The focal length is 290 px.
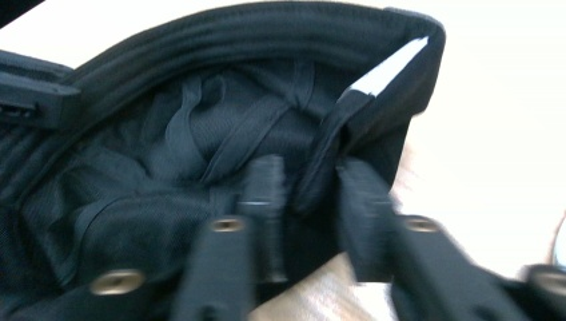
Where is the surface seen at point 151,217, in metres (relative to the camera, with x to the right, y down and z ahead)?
(-0.055, 0.024, 0.122)

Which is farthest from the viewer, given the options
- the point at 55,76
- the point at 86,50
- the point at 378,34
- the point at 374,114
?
the point at 86,50

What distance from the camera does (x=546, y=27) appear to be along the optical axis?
0.18 metres

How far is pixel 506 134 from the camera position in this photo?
0.483 ft

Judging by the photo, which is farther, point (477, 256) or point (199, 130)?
point (199, 130)

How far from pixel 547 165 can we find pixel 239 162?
0.15 meters

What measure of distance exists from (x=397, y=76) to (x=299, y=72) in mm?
82

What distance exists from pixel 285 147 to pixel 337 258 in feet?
0.18

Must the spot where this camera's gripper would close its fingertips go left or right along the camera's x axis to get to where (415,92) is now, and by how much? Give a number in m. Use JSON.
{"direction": "right", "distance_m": 0.035}

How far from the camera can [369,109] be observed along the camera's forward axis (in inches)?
3.40

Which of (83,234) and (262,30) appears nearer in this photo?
(83,234)

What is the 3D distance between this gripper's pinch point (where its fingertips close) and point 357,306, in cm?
6.0

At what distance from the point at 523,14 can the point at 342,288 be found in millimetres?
206

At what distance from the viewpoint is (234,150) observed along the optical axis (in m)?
0.14

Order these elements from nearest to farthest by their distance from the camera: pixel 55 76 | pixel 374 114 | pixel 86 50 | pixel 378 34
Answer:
1. pixel 374 114
2. pixel 378 34
3. pixel 55 76
4. pixel 86 50

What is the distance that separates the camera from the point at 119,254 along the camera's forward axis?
11.6cm

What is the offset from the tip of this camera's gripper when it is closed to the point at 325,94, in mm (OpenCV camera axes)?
(14, -42, 45)

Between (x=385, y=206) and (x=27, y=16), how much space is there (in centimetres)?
40.7

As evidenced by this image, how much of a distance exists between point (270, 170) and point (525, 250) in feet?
0.38

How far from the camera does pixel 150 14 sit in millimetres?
263

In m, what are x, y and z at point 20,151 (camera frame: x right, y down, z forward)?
(-0.139, -0.004, 0.153)

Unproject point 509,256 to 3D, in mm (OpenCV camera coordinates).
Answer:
(95, 40, 120)

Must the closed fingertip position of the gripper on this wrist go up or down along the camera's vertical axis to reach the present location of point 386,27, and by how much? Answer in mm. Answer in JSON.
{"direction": "up", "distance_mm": 60}

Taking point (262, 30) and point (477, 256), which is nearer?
point (477, 256)

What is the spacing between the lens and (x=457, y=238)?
12.7 centimetres

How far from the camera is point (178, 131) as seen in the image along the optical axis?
166mm

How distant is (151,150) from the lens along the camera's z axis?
0.17 meters
